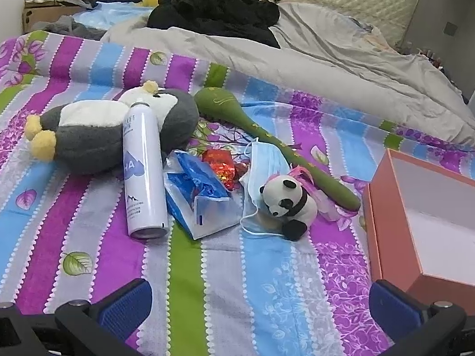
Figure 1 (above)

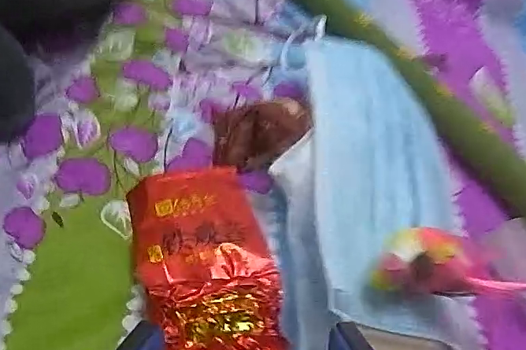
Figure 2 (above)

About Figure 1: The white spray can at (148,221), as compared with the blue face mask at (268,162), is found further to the left in the image.
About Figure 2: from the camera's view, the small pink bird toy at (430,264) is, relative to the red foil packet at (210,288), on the right.
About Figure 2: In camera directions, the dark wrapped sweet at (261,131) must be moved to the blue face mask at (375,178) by 5.4 centimetres right, 2.3 centimetres down and 1.0 centimetres back.
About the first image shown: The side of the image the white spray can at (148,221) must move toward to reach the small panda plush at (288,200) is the right.
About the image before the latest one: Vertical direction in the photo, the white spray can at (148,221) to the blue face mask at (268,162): up.
